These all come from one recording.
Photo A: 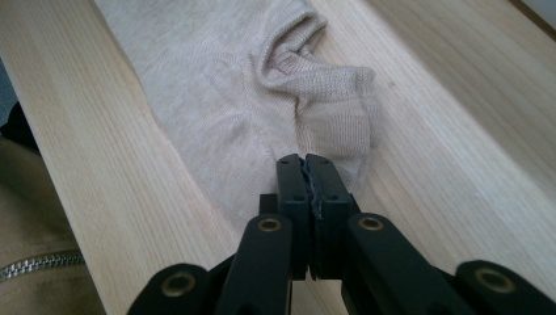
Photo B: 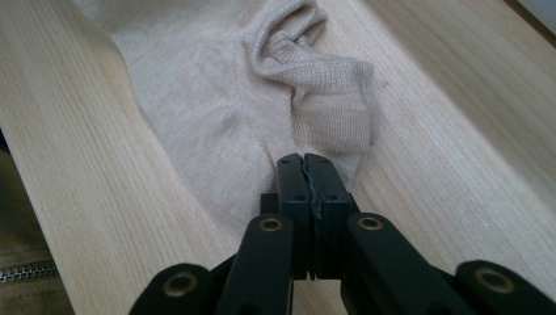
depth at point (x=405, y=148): 0.113 m.
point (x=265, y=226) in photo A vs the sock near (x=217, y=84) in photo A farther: The sock near (x=217, y=84) in photo A.
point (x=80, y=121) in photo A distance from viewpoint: 0.146 m.
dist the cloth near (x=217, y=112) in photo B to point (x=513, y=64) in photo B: 0.121 m.
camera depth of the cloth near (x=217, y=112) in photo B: 0.113 m.
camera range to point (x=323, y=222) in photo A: 0.065 m.
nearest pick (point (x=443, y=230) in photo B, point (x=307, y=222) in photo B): Point (x=307, y=222) in photo B.
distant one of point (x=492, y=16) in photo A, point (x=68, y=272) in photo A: Point (x=68, y=272) in photo A.
